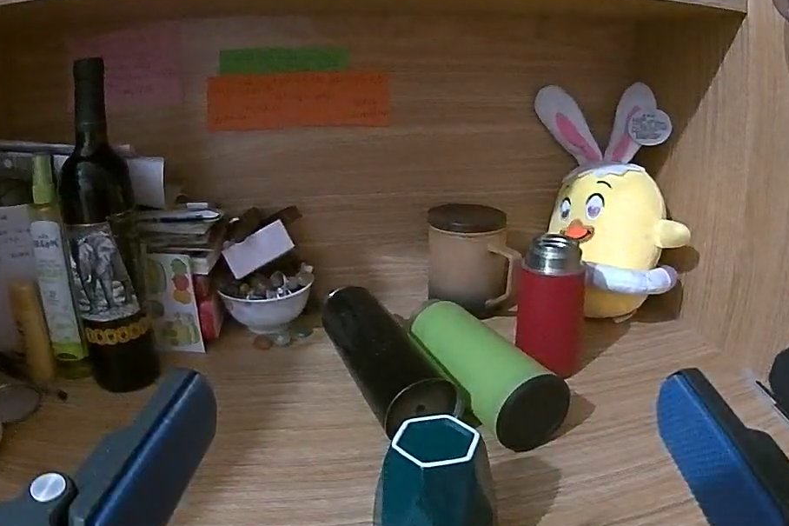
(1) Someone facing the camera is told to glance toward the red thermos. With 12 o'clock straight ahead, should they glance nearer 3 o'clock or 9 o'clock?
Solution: 9 o'clock
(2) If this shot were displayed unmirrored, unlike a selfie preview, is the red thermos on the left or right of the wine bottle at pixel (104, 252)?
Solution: Right
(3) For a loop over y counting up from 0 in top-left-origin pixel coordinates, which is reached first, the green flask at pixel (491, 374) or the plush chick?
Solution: The plush chick
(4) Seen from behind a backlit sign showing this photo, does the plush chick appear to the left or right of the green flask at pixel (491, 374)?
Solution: Left
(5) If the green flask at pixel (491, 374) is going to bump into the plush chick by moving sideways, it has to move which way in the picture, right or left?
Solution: Right
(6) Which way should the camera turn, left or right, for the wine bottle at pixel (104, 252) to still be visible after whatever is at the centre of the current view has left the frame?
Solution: Left
